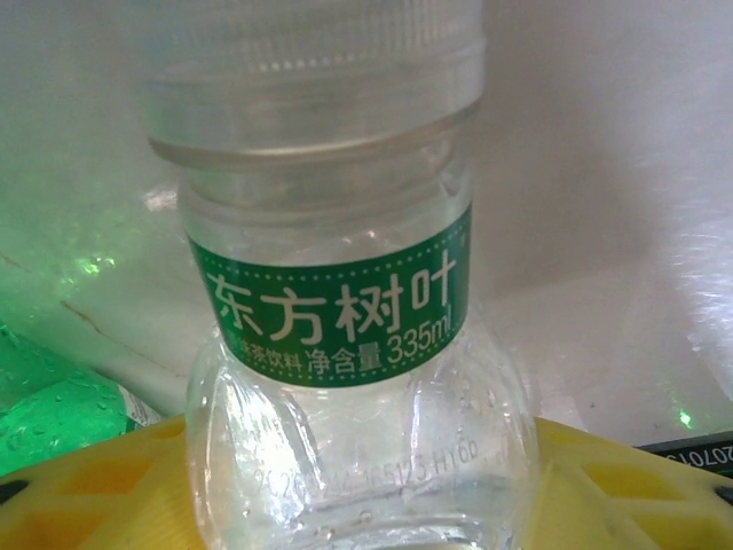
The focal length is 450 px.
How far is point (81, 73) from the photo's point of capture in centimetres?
7.2

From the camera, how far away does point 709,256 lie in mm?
105

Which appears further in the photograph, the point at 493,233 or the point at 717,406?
the point at 717,406

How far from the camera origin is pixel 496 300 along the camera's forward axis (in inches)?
4.36

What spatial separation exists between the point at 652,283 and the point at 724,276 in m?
0.02

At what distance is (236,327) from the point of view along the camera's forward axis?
7.7cm

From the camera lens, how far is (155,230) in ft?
0.30

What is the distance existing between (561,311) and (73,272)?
0.12 m

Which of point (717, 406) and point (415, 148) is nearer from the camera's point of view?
point (415, 148)

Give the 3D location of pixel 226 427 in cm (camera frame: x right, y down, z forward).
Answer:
(-2.6, 2.9, 8.6)

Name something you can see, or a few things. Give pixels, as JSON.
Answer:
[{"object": "clear green-labelled bottle", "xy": [332, 298]}]

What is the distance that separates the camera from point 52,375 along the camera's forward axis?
0.12 metres

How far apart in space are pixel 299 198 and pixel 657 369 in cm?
12.3

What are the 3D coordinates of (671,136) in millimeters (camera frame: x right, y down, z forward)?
(58, -26, 84)

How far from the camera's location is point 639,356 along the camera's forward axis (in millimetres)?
129

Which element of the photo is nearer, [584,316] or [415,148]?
[415,148]

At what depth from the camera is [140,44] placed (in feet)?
0.23

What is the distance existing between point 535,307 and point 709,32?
6.4 centimetres
